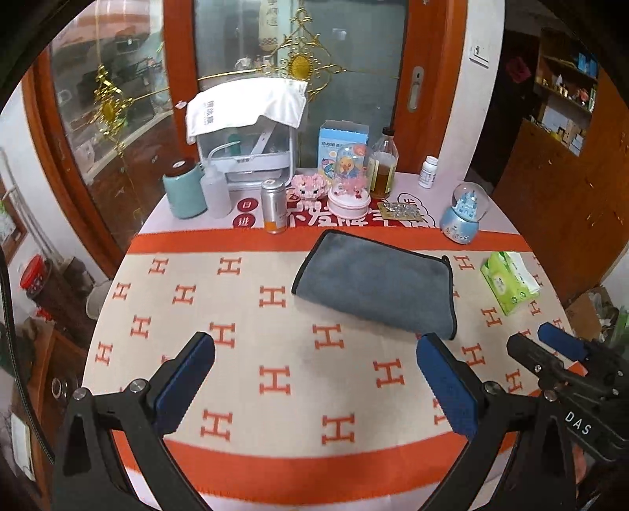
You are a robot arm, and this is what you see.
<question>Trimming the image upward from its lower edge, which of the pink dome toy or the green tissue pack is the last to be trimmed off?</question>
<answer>the pink dome toy</answer>
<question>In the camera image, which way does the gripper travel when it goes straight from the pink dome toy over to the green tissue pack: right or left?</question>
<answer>right</answer>
